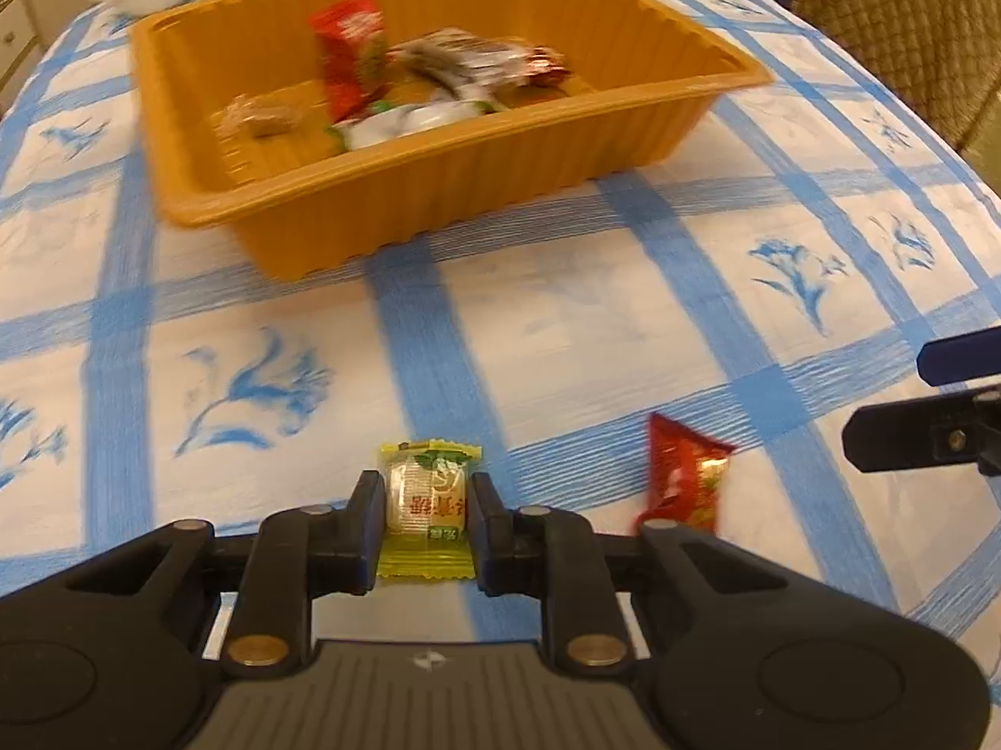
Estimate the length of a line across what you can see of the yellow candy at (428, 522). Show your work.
Real size ≈ 3.9 cm
Endpoints: (426, 580), (431, 440)
Size in pixels = √((431 - 426)² + (580 - 440)²) = 140 px
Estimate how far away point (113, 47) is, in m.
0.393
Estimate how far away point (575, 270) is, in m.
0.230
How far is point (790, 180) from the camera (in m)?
0.278
